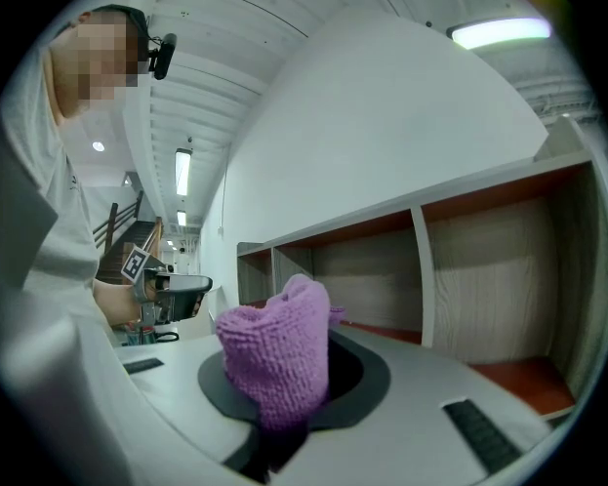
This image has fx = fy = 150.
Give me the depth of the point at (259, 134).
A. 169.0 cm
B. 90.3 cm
B
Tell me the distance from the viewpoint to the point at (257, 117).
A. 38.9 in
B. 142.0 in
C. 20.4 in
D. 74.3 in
A
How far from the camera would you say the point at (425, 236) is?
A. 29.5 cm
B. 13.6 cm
B
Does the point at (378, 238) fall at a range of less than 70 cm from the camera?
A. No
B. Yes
B
